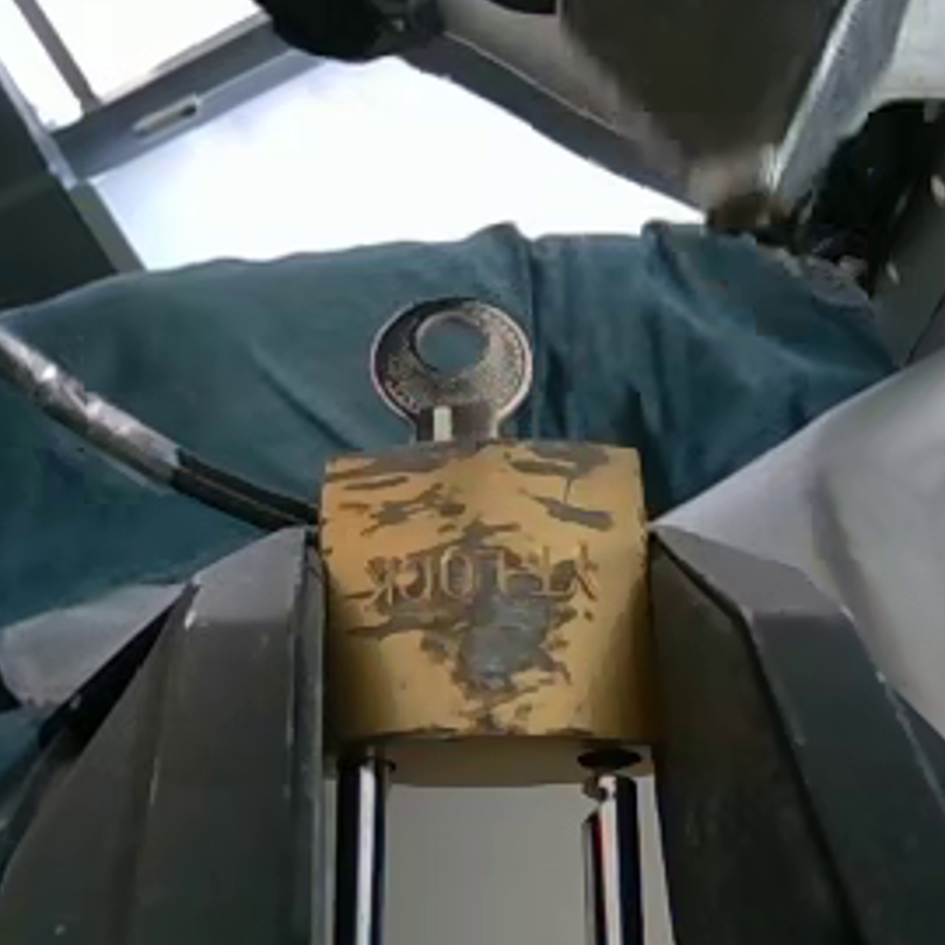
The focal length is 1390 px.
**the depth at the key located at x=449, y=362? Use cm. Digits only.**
10.8

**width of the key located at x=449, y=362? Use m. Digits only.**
0.012

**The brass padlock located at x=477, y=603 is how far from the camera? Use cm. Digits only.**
9.5

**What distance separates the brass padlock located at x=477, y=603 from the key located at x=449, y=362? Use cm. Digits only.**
2.2

